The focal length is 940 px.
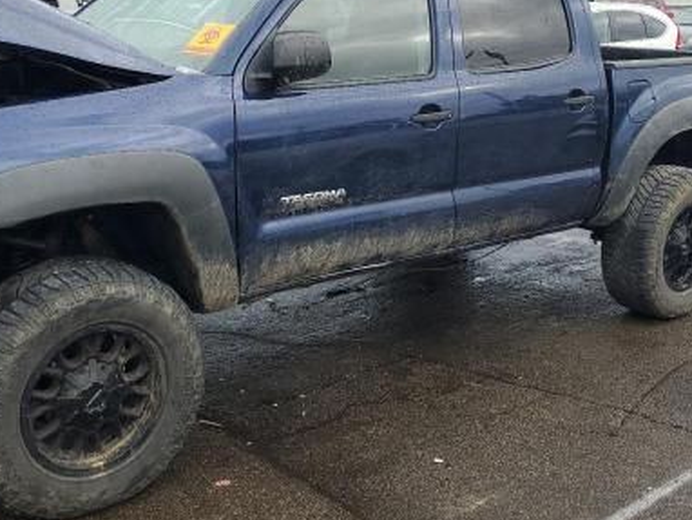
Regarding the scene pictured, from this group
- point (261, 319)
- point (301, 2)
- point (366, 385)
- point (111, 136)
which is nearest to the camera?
point (111, 136)

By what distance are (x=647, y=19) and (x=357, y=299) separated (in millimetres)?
8562

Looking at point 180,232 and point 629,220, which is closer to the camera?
point 180,232

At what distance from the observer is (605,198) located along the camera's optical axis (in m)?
4.93

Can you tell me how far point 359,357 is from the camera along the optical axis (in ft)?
15.6

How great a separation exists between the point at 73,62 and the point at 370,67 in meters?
1.26

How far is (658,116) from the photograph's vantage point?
195 inches

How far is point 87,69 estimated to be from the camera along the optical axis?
3123 mm

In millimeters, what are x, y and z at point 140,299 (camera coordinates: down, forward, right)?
(133, 3135, -688)

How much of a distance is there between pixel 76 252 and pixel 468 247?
1809 mm

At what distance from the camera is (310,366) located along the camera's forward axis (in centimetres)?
462

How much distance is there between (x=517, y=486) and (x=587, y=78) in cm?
212

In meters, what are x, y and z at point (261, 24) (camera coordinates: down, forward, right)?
(-0.88, 3.49, -0.32)

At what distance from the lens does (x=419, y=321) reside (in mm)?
5316

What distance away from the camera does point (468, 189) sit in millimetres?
4184

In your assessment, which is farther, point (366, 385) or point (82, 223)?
point (366, 385)

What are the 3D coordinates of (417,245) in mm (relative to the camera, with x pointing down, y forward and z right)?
(-64, 4073, 305)

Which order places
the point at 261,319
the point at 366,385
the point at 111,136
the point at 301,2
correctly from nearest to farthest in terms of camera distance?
the point at 111,136
the point at 301,2
the point at 366,385
the point at 261,319

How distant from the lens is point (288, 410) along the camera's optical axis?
413 cm

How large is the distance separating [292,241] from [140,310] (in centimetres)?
71

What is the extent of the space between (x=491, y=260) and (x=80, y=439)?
3997mm

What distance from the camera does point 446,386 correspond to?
442 centimetres

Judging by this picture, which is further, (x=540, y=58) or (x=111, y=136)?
(x=540, y=58)
